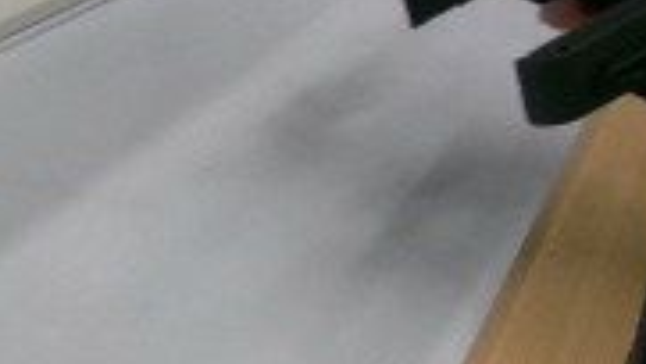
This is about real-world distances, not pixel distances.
<question>How far is pixel x=301, y=37 from pixel x=308, y=69?</question>
<answer>around 30 mm</answer>
<question>Please report the distance between the lens and pixel x=308, y=69.</question>
<answer>around 387 mm</answer>
<question>How far off is pixel x=522, y=198 from pixel x=408, y=48?</question>
<answer>around 122 mm</answer>
<question>Along the viewing direction, how far away is pixel x=497, y=212?</question>
<answer>around 341 mm</answer>
